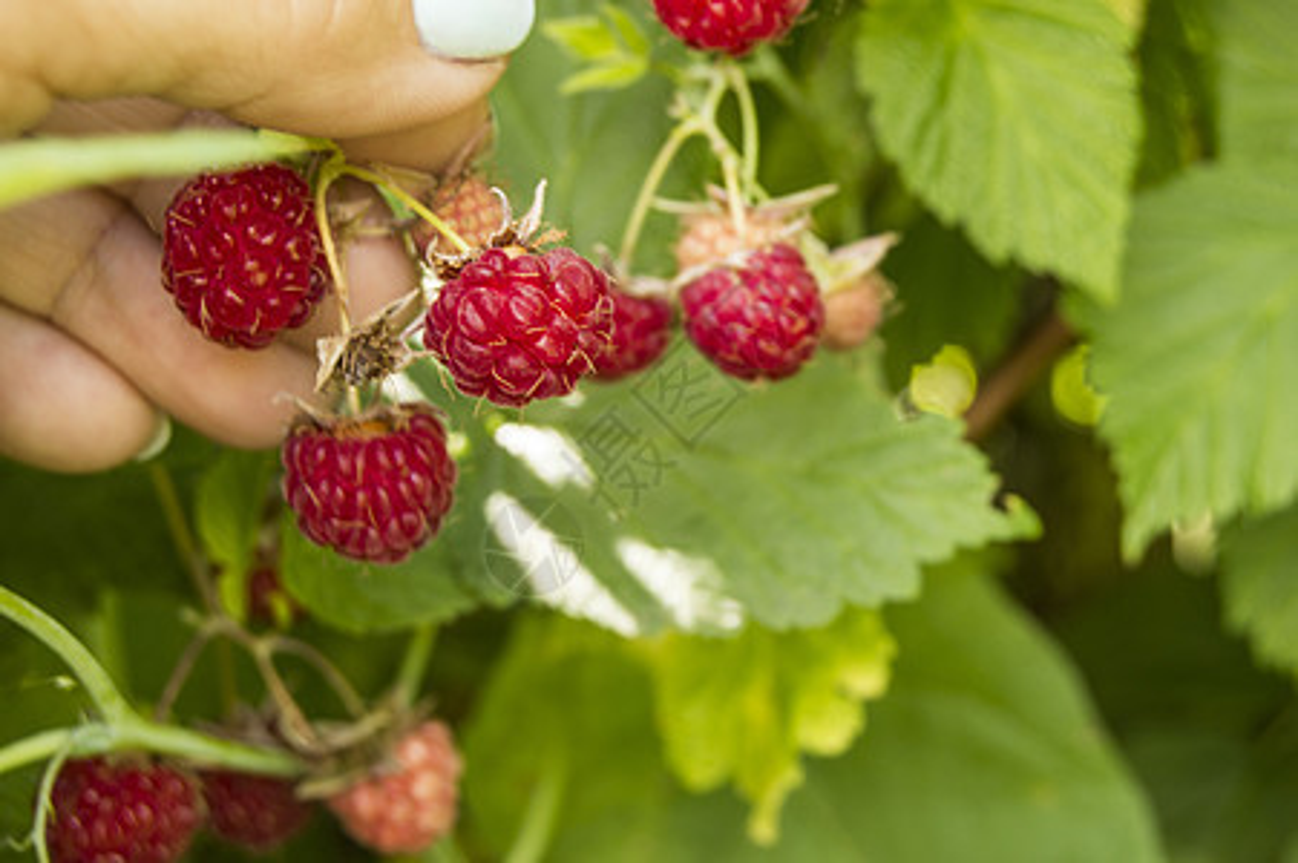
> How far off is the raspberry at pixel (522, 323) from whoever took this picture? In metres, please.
0.192 m
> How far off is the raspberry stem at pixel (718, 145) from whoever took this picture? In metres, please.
0.236 m
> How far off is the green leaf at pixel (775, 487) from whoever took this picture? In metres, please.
0.261 m
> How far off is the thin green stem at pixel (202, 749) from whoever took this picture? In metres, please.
0.241 m
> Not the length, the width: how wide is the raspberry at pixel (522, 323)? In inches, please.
0.7 in
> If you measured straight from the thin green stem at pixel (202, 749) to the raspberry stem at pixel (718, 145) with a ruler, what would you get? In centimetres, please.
8.6 cm
